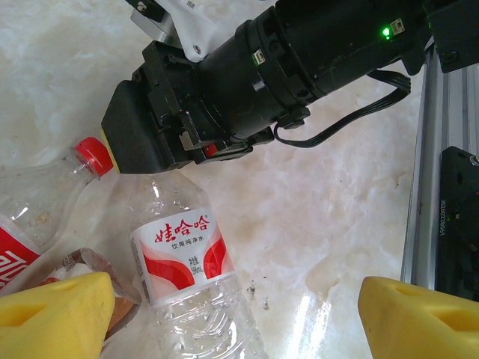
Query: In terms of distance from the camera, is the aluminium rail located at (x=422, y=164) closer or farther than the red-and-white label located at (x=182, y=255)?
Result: farther
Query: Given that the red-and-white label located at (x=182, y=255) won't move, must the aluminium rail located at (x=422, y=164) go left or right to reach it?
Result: left
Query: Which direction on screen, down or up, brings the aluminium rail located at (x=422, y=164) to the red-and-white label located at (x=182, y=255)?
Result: down
